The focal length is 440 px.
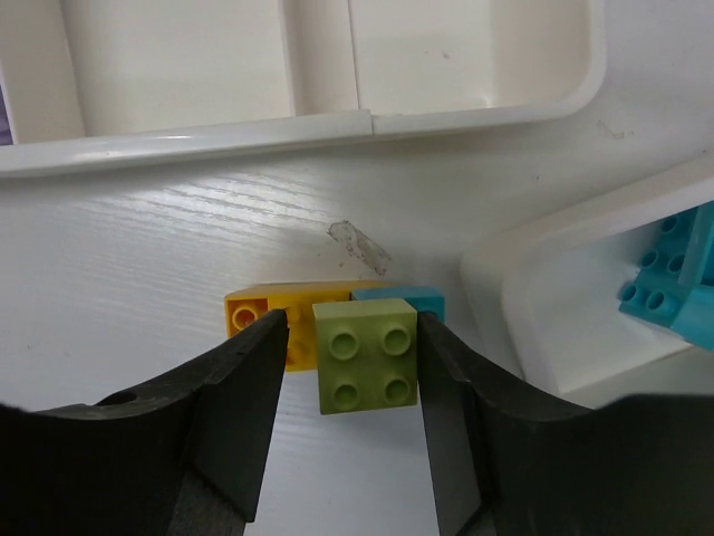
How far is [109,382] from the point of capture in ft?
0.62

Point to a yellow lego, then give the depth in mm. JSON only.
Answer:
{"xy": [298, 333], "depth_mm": 160}

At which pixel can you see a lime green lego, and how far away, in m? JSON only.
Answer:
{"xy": [366, 355], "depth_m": 0.129}

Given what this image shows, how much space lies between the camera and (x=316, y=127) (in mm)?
117

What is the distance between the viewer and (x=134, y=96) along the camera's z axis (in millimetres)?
169

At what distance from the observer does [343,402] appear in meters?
0.13

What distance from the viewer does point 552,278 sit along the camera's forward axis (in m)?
0.19

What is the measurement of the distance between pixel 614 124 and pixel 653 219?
0.353 feet

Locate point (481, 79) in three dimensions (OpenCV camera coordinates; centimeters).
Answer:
(4.6, -7.4, 17.4)

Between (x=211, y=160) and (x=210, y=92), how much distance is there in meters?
0.03

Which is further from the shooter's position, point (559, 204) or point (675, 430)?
point (559, 204)

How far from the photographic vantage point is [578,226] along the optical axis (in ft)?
0.33

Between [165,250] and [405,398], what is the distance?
4.59 inches

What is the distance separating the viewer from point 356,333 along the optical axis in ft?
0.42

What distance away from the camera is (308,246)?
0.18m

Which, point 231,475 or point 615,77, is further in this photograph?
point 615,77

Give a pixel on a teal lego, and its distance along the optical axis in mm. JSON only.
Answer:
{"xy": [428, 302], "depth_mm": 155}

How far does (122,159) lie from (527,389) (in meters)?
0.11

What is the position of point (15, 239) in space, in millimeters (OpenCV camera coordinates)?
(-145, -10, 178)

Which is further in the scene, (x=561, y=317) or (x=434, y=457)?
(x=561, y=317)
